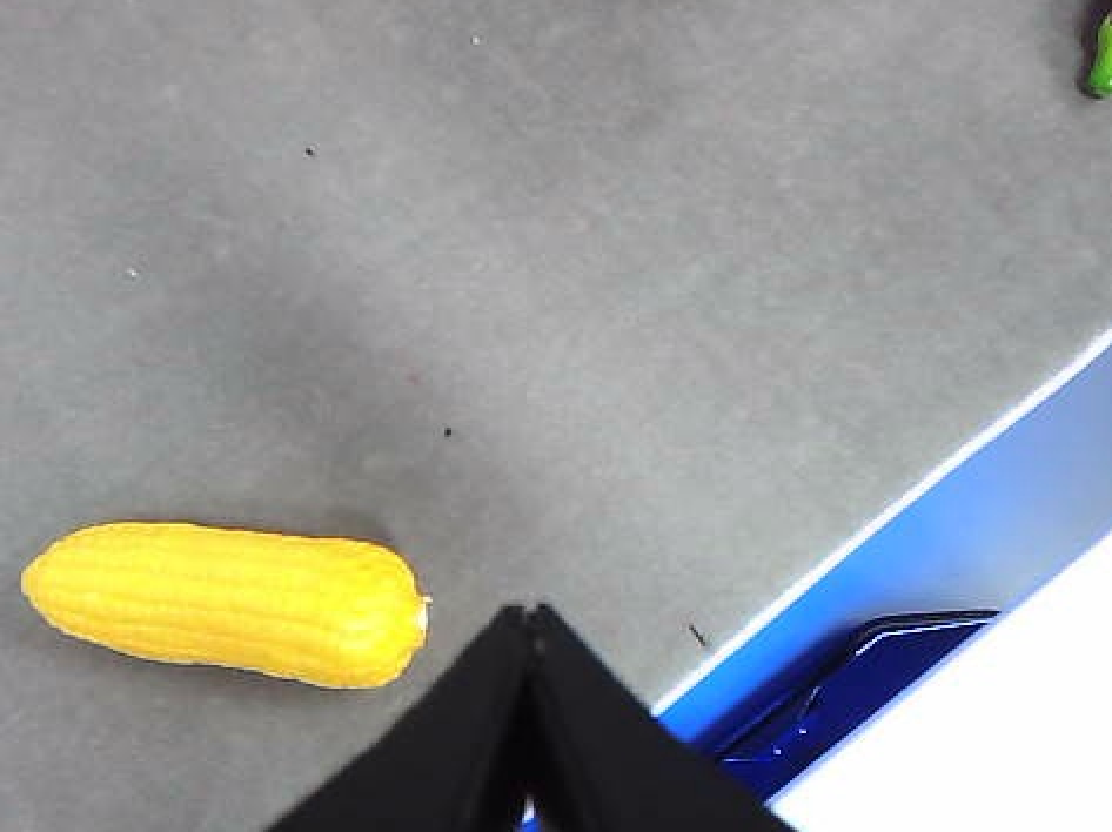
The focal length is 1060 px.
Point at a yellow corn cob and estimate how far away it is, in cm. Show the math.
Location: (222, 602)
Edge pixels: (21, 583), (426, 620)
Size in pixels = sqrt((426 - 21)^2 + (620 - 583)^2) = 407 px
Physical size: about 13.4 cm
Distance from the camera = focal length * physical size / size in pixels = 1060 * 13.4 / 407 = 34.9 cm
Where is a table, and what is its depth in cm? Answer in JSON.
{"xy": [346, 212], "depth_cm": 42.8}
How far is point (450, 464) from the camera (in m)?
0.392
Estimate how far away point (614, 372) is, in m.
0.402
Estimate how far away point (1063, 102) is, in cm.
43.3
